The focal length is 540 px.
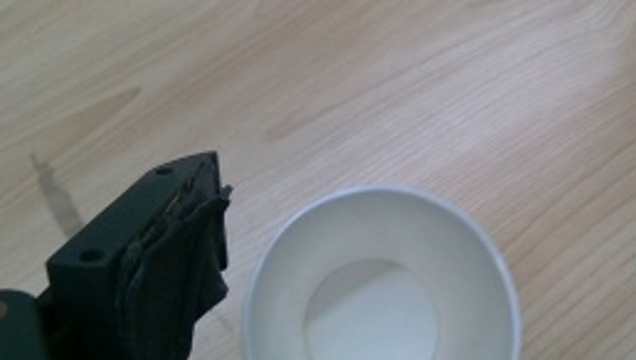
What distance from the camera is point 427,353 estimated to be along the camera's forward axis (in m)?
0.206

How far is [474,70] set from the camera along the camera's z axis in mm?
243

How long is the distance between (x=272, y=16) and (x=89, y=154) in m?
0.103

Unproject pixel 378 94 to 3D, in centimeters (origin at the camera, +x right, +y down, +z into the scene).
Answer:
(2.8, -3.9, 24.3)

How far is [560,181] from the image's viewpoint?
22.5 centimetres

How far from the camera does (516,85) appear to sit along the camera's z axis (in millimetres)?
240

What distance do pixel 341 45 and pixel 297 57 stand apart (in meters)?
0.022

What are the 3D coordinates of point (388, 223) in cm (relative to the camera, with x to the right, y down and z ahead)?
(2.2, 1.3, 16.6)

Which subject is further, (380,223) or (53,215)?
(53,215)

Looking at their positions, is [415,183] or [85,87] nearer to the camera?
[415,183]

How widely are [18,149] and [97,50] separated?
0.182ft

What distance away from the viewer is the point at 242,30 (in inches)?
10.13

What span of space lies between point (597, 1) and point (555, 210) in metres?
0.112

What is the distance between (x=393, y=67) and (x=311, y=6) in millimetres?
51

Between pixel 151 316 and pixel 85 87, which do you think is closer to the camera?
pixel 151 316

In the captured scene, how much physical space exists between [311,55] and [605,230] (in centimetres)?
15.3

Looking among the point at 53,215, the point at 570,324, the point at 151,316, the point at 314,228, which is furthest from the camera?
the point at 53,215

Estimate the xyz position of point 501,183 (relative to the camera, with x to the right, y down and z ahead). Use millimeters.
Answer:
(80, 2, 226)

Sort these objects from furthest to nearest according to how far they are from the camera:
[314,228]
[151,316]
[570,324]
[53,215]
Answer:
[53,215] > [570,324] > [314,228] > [151,316]

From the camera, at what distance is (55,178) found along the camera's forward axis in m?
0.242

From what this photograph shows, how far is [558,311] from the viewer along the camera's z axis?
209 millimetres

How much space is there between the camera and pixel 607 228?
0.713ft

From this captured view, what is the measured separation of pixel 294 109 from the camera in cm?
24.4
